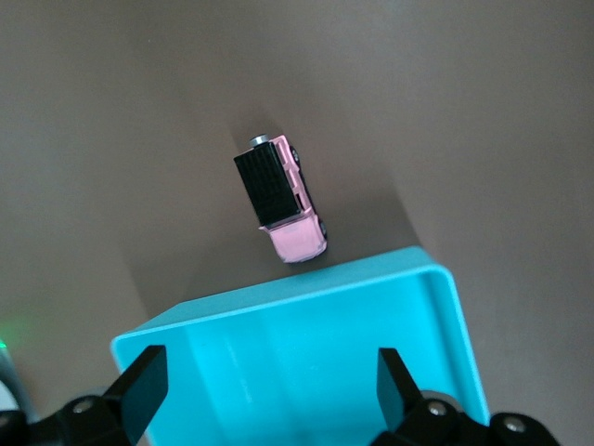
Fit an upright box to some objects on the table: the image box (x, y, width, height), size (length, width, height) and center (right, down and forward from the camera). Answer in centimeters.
pink toy car: [234, 135, 93, 128]; [12.7, 5.3, 4.5]; [-1.2, -2.4, 36.0] cm

